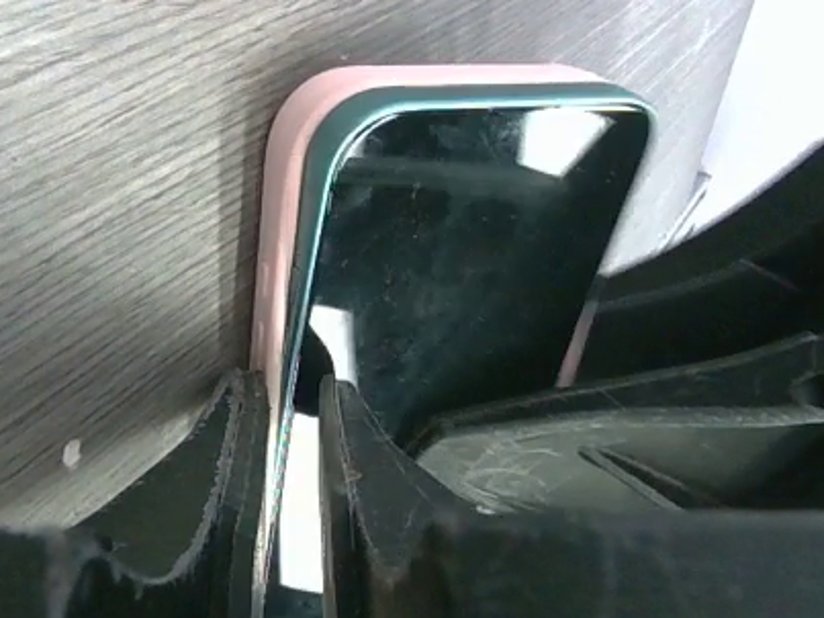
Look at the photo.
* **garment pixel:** garment not found
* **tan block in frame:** false
